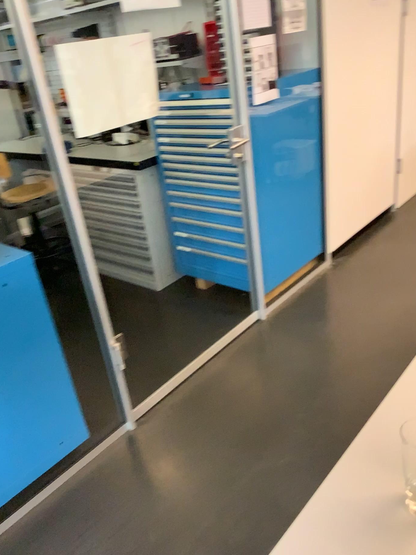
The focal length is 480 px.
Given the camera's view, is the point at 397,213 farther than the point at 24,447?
Yes

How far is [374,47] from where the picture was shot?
3173 millimetres

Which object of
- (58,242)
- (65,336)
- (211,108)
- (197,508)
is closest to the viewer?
(197,508)

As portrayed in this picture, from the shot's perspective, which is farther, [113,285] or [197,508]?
[113,285]

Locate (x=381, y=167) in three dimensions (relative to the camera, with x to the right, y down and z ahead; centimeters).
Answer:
(132, -83, 366)

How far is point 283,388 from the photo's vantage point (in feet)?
7.40

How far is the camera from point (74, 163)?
3330 millimetres

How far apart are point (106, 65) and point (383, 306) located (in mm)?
1944

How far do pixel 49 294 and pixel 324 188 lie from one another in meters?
2.03

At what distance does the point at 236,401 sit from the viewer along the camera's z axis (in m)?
2.22

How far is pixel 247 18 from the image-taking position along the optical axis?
2.23 meters

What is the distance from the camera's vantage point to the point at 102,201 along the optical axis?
3387 mm

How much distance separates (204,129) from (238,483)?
182 centimetres

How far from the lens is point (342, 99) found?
2994 millimetres

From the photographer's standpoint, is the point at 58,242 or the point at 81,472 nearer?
the point at 81,472

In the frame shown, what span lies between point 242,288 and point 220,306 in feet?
0.60

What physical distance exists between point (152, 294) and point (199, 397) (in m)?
1.14

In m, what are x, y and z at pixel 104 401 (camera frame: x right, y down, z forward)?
(-0.49, 0.59, 2.30)

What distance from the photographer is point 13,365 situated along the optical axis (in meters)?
1.70

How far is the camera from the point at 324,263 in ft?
10.9

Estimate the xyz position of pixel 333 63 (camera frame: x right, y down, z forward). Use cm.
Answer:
(75, -127, 286)

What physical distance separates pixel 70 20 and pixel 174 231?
6.73 ft

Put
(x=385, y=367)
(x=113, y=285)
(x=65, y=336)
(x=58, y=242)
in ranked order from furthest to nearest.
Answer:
(x=58, y=242) → (x=113, y=285) → (x=65, y=336) → (x=385, y=367)
